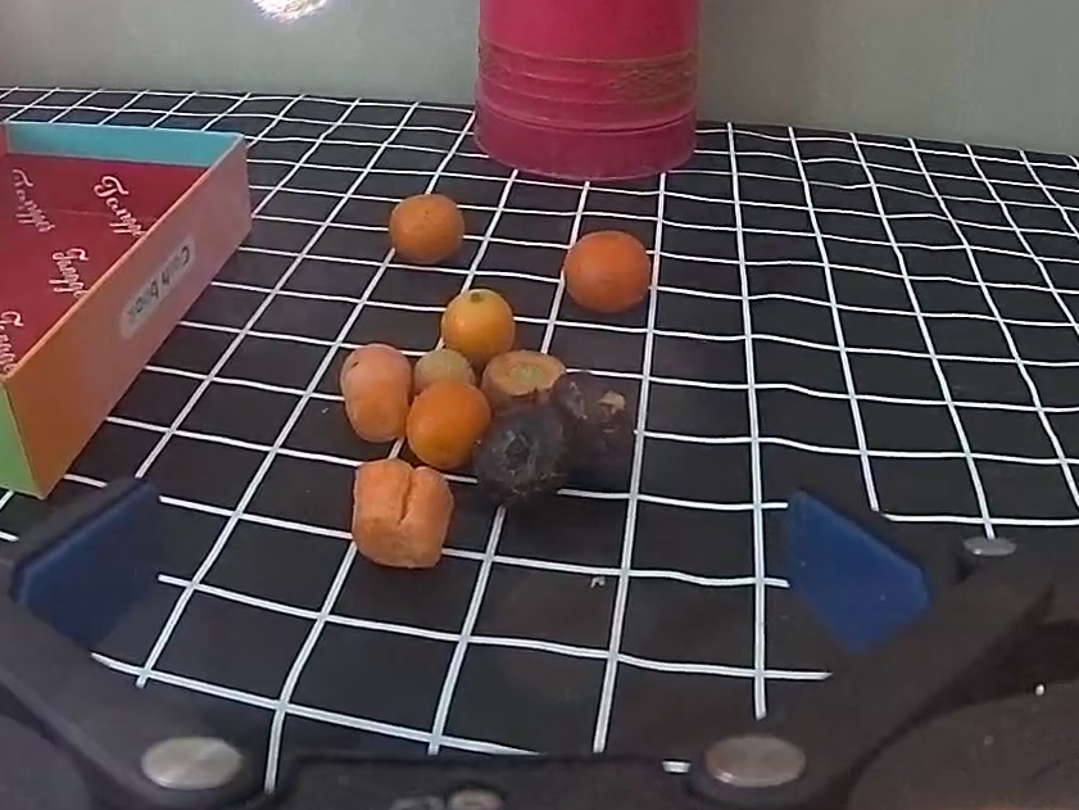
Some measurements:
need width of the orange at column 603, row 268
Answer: 0.041 metres.
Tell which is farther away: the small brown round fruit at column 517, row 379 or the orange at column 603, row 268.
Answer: The orange.
